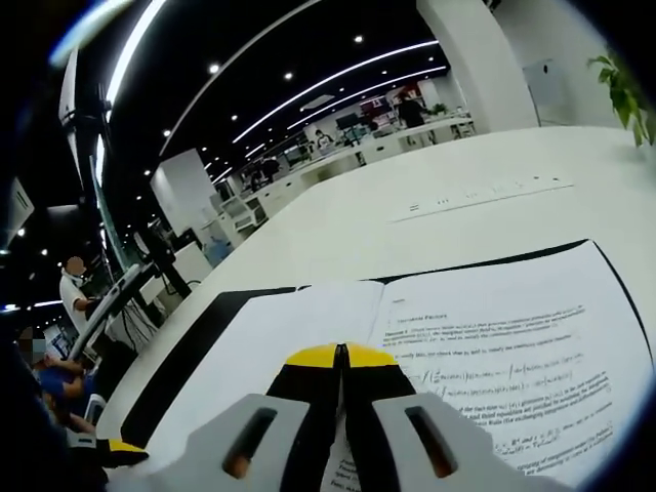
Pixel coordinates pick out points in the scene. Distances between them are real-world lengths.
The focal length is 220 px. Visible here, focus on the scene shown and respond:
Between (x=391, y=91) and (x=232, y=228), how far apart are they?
586.1 centimetres

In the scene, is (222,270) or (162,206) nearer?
(222,270)

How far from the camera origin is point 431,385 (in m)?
0.083

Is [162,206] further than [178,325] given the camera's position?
Yes

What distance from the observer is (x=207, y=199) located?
12.907 feet

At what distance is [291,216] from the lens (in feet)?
1.900

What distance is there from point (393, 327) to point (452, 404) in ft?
0.211

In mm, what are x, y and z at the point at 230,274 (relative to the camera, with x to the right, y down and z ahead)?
(-213, 46, 396)

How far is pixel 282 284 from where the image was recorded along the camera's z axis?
0.859ft

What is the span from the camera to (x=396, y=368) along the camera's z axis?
77 millimetres

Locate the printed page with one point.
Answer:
(513, 350)

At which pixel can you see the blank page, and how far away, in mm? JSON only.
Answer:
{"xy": [298, 339], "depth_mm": 157}

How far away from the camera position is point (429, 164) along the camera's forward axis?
0.468m

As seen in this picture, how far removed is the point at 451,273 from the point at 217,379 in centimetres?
21.7

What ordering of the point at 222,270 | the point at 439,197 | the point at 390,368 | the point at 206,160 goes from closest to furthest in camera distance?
1. the point at 390,368
2. the point at 439,197
3. the point at 222,270
4. the point at 206,160

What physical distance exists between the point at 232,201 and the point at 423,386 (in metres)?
3.300

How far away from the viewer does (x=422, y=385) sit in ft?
0.279

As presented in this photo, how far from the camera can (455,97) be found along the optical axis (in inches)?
175.20

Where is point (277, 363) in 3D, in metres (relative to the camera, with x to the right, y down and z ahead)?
(-0.044, 0.084, 0.143)
